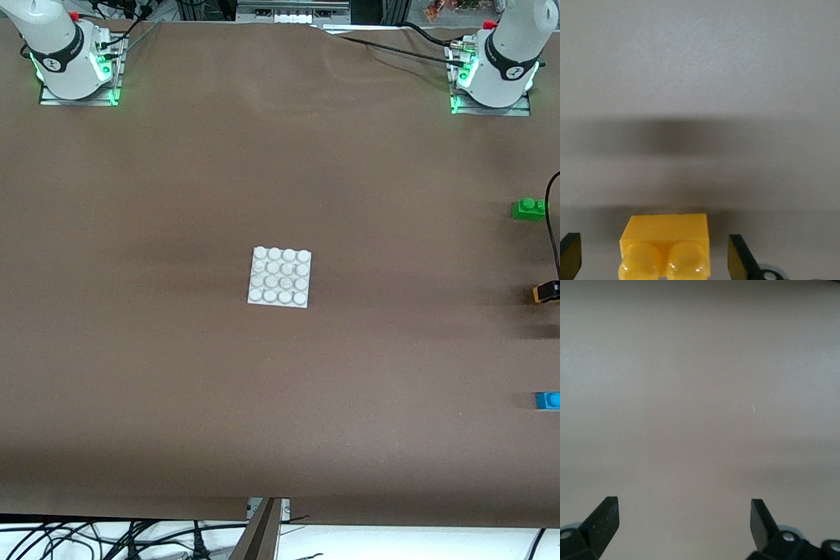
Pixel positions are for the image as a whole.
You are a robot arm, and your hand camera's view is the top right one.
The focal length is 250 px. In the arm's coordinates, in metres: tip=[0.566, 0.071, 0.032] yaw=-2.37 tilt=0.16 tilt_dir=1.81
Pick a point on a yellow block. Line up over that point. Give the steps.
Yellow block: at (665, 255)
Going straight down, the gripper lands at: (663, 209)
Gap right in the image ≈ 0.006 m
Gap up in the image ≈ -0.015 m
Image right, in the arm's axes = (cos(yaw), sin(yaw)) = (cos(-2.37), sin(-2.37)) = (-0.717, -0.697)
Image up, in the arm's axes = (-sin(yaw), cos(yaw)) = (0.697, -0.717)
Move = gap right · image right + gap up · image up = 0.006 · (-0.717, -0.697) + (-0.015) · (0.697, -0.717) = (-0.015, 0.007) m
Goal = tip + move = (0.566, 0.071) + (-0.015, 0.007) = (0.551, 0.078) m
Distance to move = √((-0.015)² + 0.007²) = 0.017 m
Lined up already (within 0.02 m)? 0.017 < 0.02, so yes
